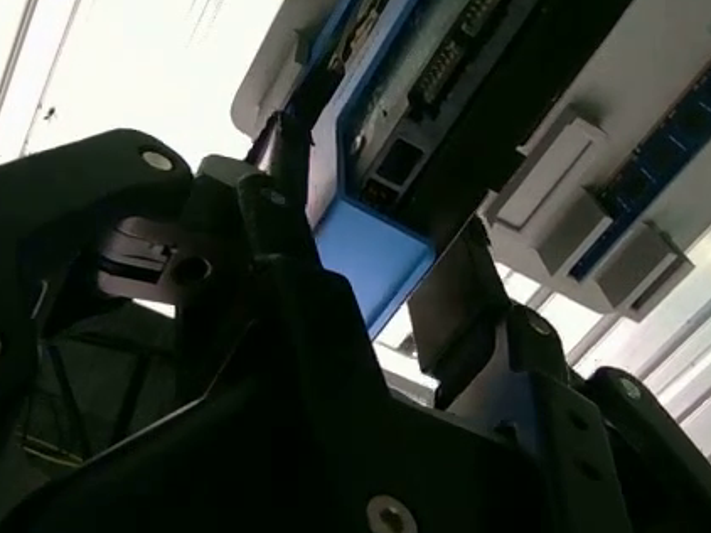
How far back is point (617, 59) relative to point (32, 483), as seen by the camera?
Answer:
around 19.7cm
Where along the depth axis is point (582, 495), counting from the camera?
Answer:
around 8.2cm
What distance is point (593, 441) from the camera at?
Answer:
around 9.3cm
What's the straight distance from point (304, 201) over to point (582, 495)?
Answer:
around 6.4cm
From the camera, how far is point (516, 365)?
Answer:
around 11.0cm
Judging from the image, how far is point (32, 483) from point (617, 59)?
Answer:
around 25.9cm
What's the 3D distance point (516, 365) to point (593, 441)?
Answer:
around 1.9cm
